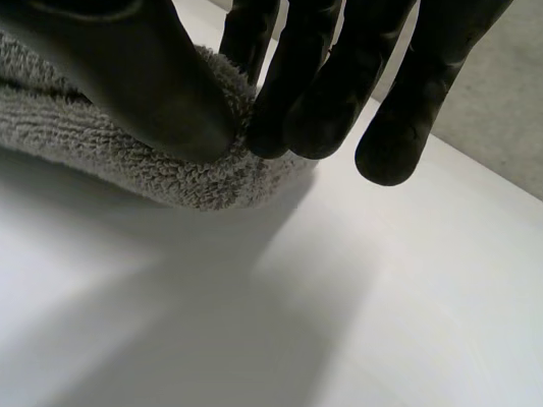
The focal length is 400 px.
Input: Any idea how far the spot at column 472, row 84 is from the spot at column 501, row 196?
A: 28.5 cm
B: 18.5 cm
Output: B: 18.5 cm
Input: Figure out whether the spot at column 221, row 386 or the spot at column 460, row 92 is nearer the camera.
A: the spot at column 221, row 386
B: the spot at column 460, row 92
Output: A: the spot at column 221, row 386
Input: Compute the depth of the spot at column 472, row 84 in camera coordinates.
A: 95.7 cm
B: 37.2 cm
C: 59.6 cm
D: 153.4 cm
Output: C: 59.6 cm
Input: I'm trying to figure out if the spot at column 510, row 387 or the spot at column 501, row 196 is closer to the camera. Which?
A: the spot at column 501, row 196
B: the spot at column 510, row 387
Output: B: the spot at column 510, row 387
